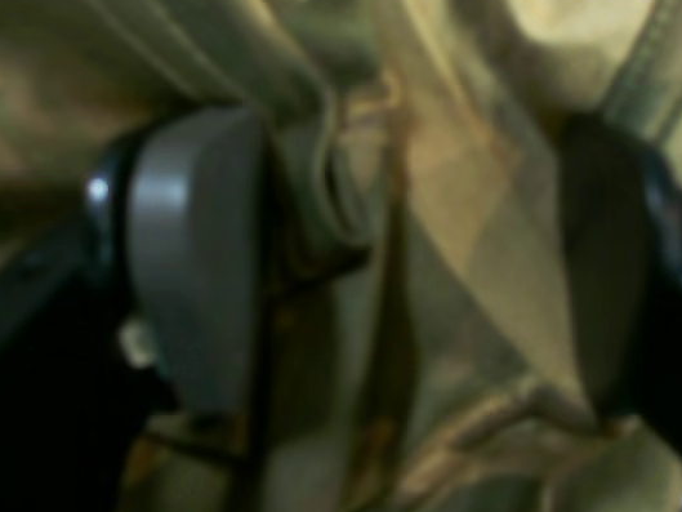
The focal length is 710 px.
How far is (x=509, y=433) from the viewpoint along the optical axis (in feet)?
0.376

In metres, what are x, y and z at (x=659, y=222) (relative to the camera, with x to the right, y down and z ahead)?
(0.036, -0.004, 0.077)

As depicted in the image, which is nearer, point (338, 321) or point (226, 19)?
point (226, 19)

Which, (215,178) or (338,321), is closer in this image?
(215,178)

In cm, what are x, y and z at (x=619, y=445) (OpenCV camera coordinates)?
(4.7, 3.2, 11.7)

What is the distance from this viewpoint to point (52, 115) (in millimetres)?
96

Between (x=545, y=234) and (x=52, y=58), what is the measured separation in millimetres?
75

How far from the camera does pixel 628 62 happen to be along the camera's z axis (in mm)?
97

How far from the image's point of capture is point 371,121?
106 millimetres

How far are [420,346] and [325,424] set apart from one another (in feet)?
0.065

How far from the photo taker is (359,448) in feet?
0.383

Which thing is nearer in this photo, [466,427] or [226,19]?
[226,19]

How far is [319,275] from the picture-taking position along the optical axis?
115 mm

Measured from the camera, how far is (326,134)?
0.105 meters

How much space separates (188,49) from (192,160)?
0.77 inches

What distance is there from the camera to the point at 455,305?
0.360 ft

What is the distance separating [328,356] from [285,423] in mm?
13

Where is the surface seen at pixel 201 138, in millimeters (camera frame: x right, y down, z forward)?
(-16, -14, 83)

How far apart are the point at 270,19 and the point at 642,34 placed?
0.173ft

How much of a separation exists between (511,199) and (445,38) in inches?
1.06

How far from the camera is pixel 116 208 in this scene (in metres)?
0.081
